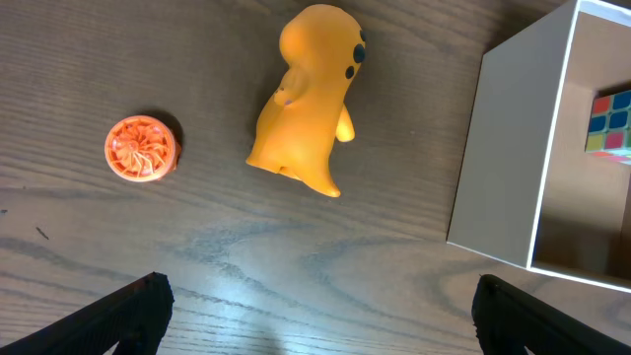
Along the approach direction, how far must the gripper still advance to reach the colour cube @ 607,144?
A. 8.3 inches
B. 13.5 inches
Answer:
A
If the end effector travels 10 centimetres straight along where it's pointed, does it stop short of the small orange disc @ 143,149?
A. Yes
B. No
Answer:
A
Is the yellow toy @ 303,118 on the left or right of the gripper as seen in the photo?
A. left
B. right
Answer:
A
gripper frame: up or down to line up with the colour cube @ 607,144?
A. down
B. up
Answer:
A
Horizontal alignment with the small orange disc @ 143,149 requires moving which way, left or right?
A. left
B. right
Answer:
A
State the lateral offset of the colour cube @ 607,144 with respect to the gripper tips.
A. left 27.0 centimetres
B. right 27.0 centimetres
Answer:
B
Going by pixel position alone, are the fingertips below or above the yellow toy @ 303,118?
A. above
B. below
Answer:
B
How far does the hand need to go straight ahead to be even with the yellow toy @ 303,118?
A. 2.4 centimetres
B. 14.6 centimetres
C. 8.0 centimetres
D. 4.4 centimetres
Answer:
B
